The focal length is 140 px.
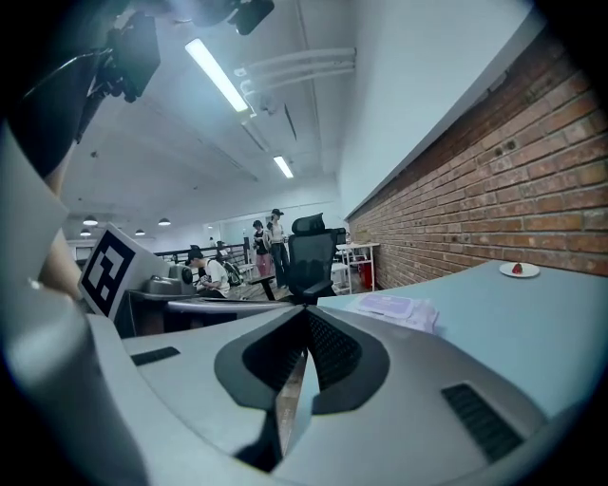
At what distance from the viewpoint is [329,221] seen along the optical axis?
189.52 inches

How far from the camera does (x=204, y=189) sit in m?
4.733

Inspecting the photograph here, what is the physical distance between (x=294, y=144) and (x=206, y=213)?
158.29 inches

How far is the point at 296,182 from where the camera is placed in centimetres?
491.5

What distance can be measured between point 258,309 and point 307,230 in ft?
3.762

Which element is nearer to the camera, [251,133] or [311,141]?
[251,133]

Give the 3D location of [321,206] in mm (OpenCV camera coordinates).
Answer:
(523, -1096, 4841)

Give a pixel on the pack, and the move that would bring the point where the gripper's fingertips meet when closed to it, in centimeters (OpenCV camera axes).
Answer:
(397, 307), offset (15.7, 6.1, 9.4)

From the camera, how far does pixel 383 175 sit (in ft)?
4.033

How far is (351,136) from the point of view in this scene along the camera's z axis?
1.967 meters

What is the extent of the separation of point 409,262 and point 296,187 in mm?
4420

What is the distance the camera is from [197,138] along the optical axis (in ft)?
7.626

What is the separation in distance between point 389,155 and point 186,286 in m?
1.430

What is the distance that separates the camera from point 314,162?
13.587 feet

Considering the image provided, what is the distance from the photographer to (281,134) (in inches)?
91.56

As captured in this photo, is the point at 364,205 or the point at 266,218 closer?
the point at 364,205

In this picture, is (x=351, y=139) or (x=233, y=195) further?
(x=233, y=195)

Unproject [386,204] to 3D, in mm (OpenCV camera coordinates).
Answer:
(961, -407, 1579)
